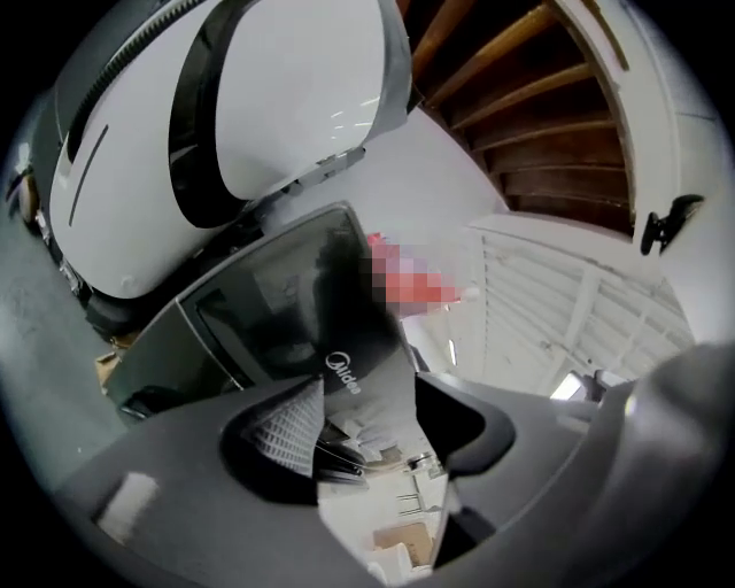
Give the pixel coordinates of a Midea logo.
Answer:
(346, 372)

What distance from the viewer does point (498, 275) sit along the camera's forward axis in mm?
2199

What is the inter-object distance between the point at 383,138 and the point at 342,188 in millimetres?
523

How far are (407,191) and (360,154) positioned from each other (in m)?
0.602

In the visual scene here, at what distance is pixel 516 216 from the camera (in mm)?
1301

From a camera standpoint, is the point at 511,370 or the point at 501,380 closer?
the point at 511,370

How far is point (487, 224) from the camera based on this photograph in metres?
1.749

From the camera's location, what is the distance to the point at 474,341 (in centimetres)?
364.5

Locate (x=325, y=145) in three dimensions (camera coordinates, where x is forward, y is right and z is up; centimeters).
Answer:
(26.5, -8.6, 27.8)

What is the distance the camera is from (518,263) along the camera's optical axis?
1.753 m

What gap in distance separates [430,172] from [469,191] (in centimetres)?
44.3

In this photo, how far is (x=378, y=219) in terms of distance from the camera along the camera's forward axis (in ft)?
4.676

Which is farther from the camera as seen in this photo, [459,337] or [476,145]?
[459,337]

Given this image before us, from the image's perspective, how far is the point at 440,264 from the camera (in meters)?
3.089

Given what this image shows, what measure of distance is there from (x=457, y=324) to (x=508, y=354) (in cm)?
178.5

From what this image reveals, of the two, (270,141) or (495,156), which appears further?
(495,156)

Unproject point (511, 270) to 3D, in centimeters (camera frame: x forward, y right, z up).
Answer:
(191.5, 186.7, 27.8)

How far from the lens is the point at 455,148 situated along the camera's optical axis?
1.158 metres
